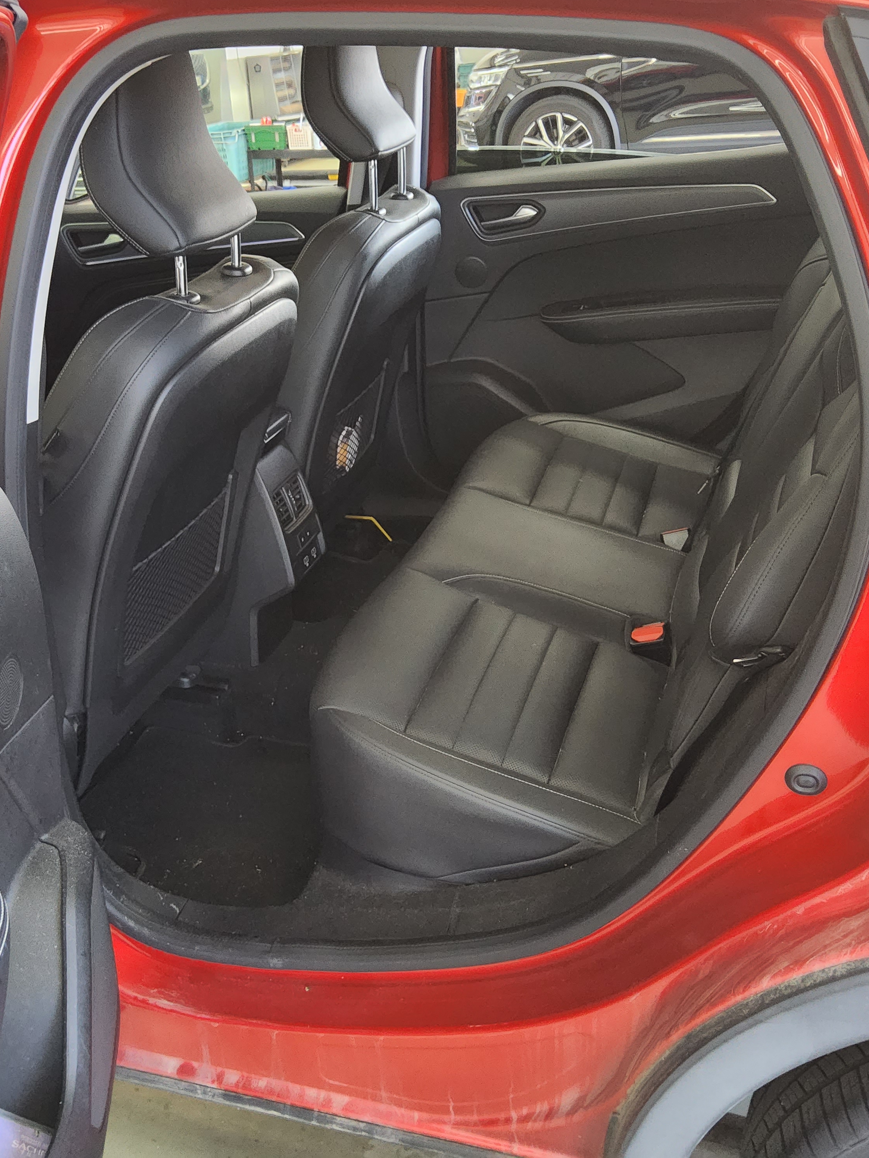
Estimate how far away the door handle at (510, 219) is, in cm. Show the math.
Edge pixels: (472, 215), (542, 213)
True size ≈ 13.9 cm
Size in pixels = √((542 − 472)² + (215 − 213)²) = 70 px
Focal length ≈ 1160 px
Distance from the camera = focal length × true size ÷ size in pixels = 1160 × 13.9 ÷ 70 = 230.3 cm
